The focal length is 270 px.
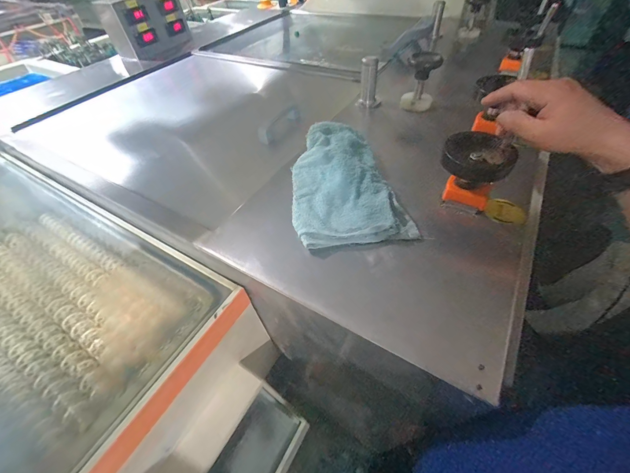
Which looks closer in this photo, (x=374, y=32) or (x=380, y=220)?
(x=380, y=220)

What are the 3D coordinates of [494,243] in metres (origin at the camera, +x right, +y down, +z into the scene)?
(0.276, 0.010, 0.421)

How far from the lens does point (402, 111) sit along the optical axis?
2.258 feet

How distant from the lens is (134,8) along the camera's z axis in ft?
3.219

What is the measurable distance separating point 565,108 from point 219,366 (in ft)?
2.078

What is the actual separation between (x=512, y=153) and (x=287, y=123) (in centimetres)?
48.5

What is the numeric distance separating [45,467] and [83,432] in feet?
0.195

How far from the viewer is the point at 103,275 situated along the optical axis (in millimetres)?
653

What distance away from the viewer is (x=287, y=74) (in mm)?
923

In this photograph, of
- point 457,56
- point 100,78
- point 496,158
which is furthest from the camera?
point 100,78

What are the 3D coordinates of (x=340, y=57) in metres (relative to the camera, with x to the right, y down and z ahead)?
(0.120, -0.846, 1.286)

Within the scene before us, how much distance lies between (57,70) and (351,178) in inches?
103.98

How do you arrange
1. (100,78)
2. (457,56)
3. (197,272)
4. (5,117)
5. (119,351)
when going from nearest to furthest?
1. (197,272)
2. (119,351)
3. (457,56)
4. (5,117)
5. (100,78)

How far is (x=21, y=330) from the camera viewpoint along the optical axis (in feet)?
1.891

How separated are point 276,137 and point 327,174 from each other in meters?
0.232

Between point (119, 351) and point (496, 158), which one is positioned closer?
point (496, 158)

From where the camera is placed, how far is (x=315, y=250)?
0.418m

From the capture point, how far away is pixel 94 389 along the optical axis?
49.1cm

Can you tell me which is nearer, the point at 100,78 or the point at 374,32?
the point at 374,32

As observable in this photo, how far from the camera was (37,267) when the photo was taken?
0.675 metres

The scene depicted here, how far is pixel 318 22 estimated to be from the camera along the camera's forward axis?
1261mm

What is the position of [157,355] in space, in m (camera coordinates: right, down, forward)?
(-0.286, 0.216, 0.497)

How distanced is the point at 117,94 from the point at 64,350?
815 millimetres
